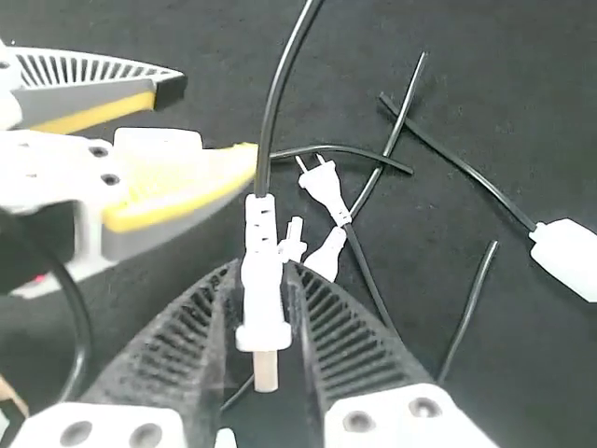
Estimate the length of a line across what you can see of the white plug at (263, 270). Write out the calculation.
Actual span ~ 6.1 cm
Endpoints: (263, 198), (263, 391)
Span in pixels = 391 - 198 = 193 px
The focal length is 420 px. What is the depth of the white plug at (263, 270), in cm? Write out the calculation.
Depth = focal length * actual span / span in pixels = 420 * 6.1 / 193 = 13.3 cm
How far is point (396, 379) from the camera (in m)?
0.084
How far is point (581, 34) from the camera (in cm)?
31.6
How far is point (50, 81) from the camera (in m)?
0.146
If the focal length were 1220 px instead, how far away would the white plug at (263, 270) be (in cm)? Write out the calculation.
Depth = focal length * actual span / span in pixels = 1220 * 6.1 / 193 = 38.6 cm
